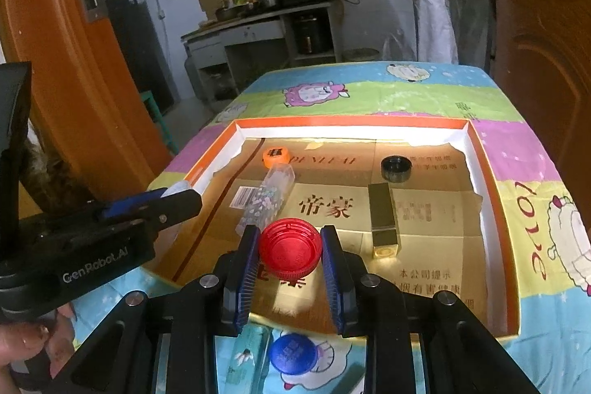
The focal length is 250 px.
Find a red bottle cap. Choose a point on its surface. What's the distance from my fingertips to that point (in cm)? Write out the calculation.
Where the fingertips would meet: pixel (294, 236), depth ≈ 12.9 cm
Red bottle cap: pixel (291, 247), depth ≈ 11.8 cm
Forward = object depth − fingertip depth = 11.8 − 12.9 = -1.1 cm
Right of the fingertips ≈ -0.2 cm
Down from the fingertips ≈ 0.2 cm
Straight-line distance = √(forward² + right² + down²) = √((-1.1)² + (-0.2)² + 0.2²) = 1.1 cm
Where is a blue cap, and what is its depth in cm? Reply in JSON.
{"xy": [293, 354], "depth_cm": 12.4}
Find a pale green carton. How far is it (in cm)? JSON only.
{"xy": [244, 370], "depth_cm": 12.0}
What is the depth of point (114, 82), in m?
0.261
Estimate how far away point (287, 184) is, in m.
0.241
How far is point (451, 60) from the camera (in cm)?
111.4
